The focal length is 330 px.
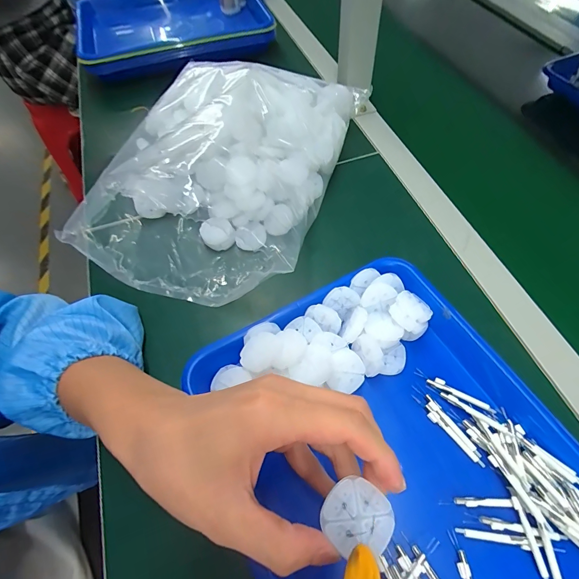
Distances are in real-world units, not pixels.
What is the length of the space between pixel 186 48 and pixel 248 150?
0.312 m

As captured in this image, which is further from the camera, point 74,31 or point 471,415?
point 74,31

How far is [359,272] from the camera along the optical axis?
321 millimetres

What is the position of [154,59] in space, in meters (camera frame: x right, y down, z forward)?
(-0.240, -0.411, 0.625)

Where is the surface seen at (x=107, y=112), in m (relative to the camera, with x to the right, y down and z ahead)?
(-0.319, -0.311, 0.617)

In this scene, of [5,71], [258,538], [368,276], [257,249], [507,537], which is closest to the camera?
[258,538]

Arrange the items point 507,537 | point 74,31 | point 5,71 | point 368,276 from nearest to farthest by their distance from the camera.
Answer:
1. point 507,537
2. point 368,276
3. point 5,71
4. point 74,31

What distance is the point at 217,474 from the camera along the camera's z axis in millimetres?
166

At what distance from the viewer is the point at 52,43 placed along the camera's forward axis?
1025 mm

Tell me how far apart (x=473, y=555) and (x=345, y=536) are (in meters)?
0.136

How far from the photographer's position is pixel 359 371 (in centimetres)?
27.6

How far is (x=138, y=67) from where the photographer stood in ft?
2.000

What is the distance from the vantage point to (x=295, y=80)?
1.418ft

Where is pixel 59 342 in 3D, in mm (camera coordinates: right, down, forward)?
(-181, 43, 271)

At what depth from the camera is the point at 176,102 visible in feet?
1.464

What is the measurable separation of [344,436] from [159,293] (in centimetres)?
28.0

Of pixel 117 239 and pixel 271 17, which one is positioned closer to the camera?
pixel 117 239

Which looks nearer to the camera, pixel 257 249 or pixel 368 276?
pixel 368 276

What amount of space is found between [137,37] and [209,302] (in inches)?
27.83

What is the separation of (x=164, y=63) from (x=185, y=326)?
1.713 feet

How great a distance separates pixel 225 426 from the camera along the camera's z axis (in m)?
0.164

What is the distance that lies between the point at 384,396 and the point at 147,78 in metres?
0.669

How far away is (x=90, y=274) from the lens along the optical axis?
0.386 m
